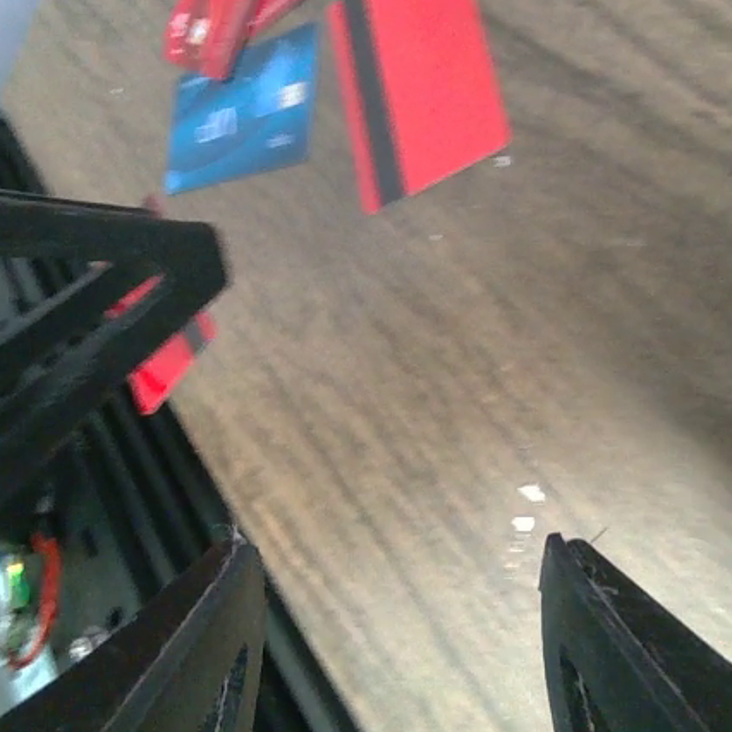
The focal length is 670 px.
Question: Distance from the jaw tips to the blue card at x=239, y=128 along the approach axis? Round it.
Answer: 0.20 m from the fingertips.

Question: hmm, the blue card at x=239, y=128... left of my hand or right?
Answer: I'm going with left.

